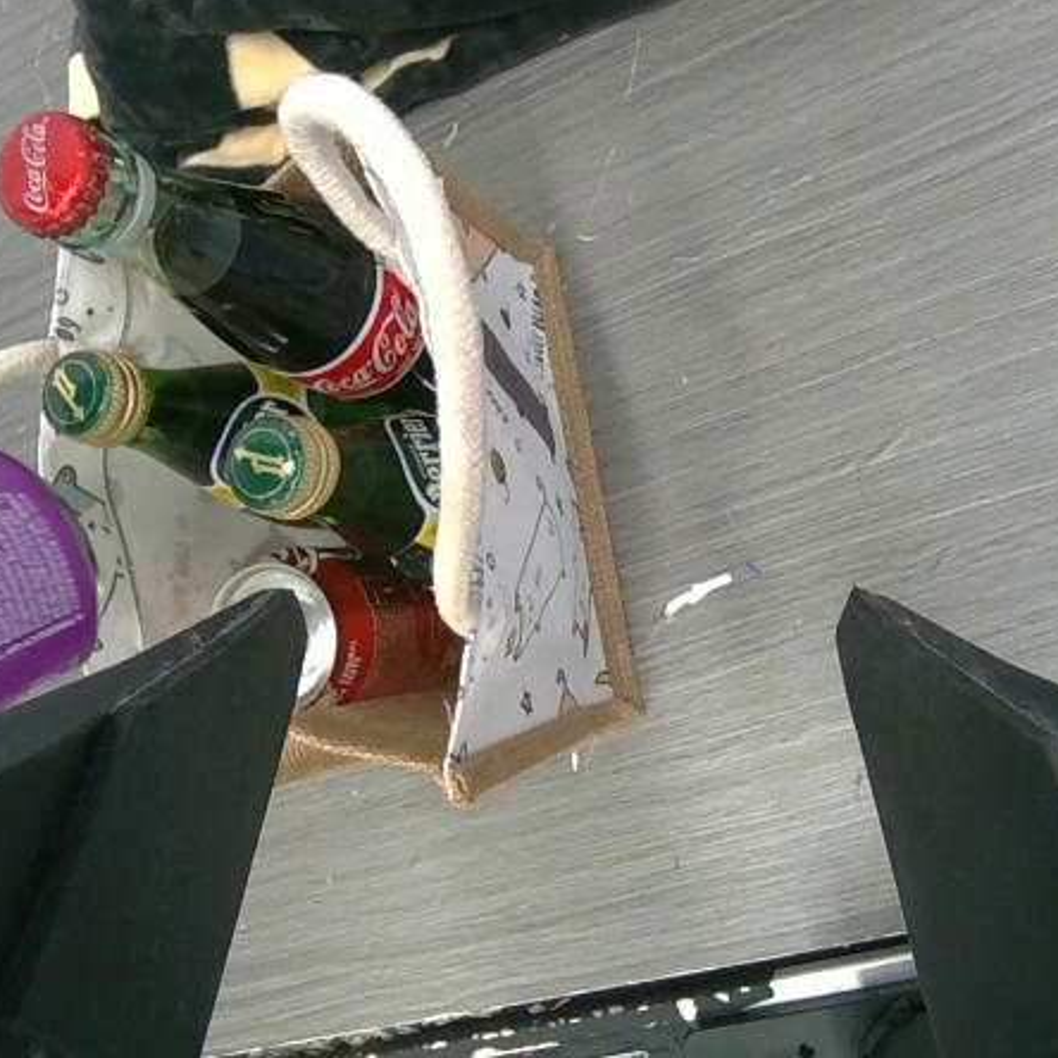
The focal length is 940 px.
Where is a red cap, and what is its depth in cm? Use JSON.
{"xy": [55, 163], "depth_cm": 19.9}
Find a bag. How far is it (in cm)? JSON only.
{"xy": [527, 587], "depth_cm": 30.5}
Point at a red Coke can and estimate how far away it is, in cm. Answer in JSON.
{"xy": [380, 639], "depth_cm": 33.6}
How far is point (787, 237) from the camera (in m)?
0.396
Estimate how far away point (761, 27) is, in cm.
40.5
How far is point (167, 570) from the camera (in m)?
0.341
